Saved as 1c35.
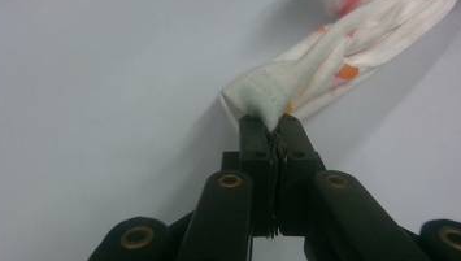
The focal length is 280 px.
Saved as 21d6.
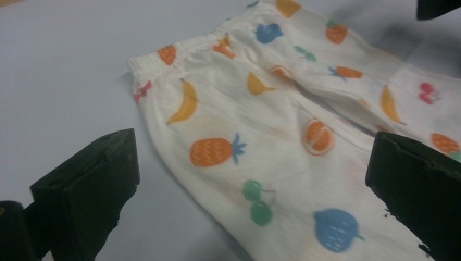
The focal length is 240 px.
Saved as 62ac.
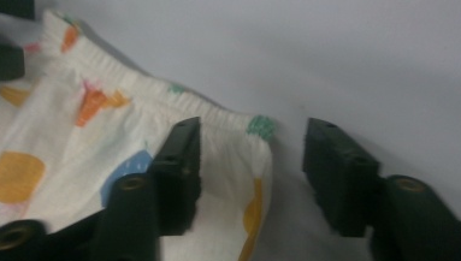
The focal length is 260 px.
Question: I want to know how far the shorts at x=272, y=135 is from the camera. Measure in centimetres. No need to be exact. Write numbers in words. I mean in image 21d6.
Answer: Nineteen centimetres

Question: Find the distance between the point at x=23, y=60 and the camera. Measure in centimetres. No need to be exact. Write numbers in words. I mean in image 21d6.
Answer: Twenty-one centimetres

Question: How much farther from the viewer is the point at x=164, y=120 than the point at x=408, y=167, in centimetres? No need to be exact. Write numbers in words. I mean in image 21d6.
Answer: Eleven centimetres

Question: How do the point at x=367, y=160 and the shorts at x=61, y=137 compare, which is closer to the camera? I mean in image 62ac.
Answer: The point at x=367, y=160

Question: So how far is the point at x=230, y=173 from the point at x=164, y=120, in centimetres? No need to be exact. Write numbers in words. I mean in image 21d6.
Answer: Seven centimetres

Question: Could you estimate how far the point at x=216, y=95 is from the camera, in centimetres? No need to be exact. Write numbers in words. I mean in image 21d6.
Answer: Twenty centimetres

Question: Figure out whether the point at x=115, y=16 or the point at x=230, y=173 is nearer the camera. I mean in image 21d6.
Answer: The point at x=230, y=173

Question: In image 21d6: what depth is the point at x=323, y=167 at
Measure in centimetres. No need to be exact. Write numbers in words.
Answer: Eighteen centimetres

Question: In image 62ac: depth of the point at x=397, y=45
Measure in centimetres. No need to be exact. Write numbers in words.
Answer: Thirteen centimetres

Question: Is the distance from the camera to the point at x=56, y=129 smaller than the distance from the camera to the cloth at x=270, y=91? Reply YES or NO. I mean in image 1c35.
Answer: NO

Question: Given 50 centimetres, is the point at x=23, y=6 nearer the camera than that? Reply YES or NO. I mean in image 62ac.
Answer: YES

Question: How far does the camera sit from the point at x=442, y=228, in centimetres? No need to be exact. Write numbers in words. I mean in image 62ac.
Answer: Five centimetres

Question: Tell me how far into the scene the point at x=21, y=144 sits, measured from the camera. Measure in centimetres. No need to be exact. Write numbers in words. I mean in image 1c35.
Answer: Seventeen centimetres

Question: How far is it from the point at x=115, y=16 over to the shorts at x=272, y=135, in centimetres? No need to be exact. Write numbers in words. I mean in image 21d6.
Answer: Twenty-two centimetres

